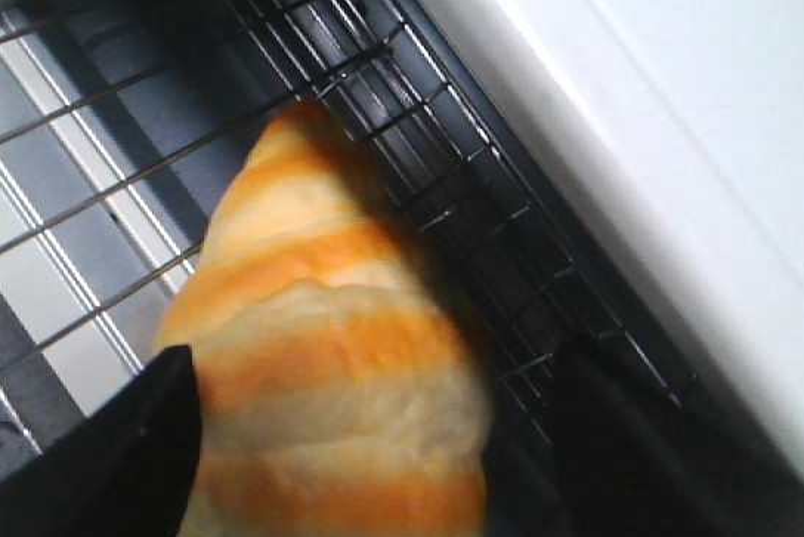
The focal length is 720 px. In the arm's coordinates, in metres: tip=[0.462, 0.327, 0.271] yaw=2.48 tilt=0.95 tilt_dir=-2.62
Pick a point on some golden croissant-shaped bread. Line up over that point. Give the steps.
Golden croissant-shaped bread: at (342, 388)
Where the gripper would land: (343, 413)
Offset right in the image ≈ 0.000 m
Offset up in the image ≈ 0.004 m
Image right, in the arm's axes = (cos(yaw), sin(yaw)) = (cos(2.48), sin(2.48)) = (-0.789, 0.614)
Image up, in the arm's axes = (-sin(yaw), cos(yaw)) = (-0.614, -0.789)
Move = offset right × image right + offset up × image up = 0.000 × (-0.789, 0.614) + 0.004 × (-0.614, -0.789) = (-0.002, -0.003) m
Target = tip + move = (0.462, 0.327) + (-0.002, -0.003) = (0.460, 0.324) m
Length of the move = √((-0.002)² + (-0.003)²) = 0.004 m
Lined up before the move (within 0.02 m)? 0.004 < 0.02, so yes
